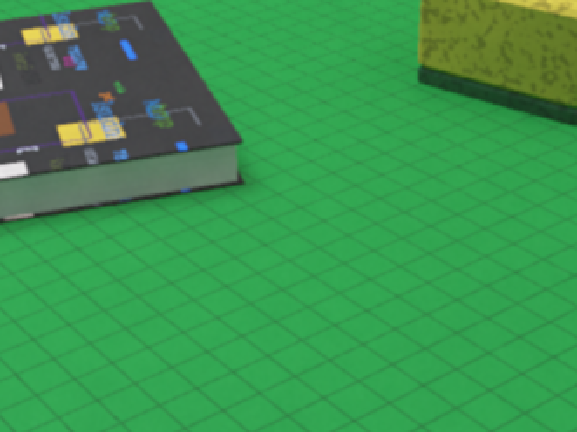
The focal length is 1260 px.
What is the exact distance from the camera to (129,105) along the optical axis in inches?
16.48

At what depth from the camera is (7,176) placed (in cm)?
37.5

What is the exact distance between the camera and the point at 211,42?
0.508 m

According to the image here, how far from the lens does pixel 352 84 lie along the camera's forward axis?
0.469 m

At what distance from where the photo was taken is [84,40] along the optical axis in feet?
1.543

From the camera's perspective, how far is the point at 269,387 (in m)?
0.310

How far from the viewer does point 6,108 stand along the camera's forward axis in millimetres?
418

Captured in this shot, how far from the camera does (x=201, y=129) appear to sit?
1.317 feet
